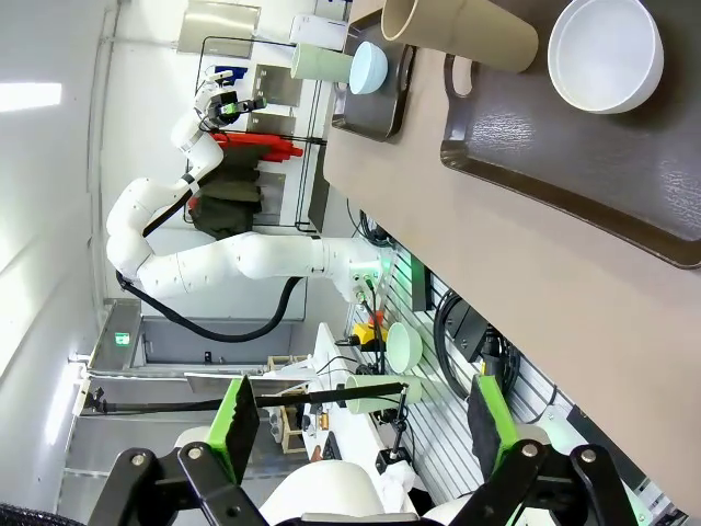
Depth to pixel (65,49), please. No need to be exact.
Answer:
217 cm
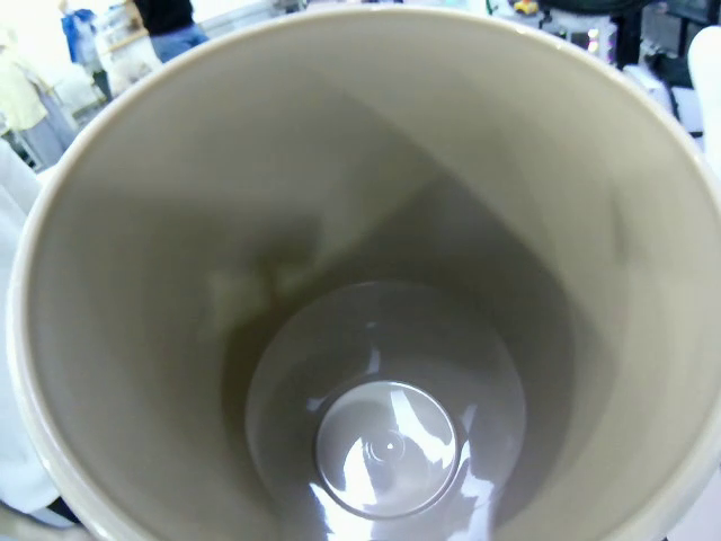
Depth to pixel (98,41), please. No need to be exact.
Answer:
232 cm
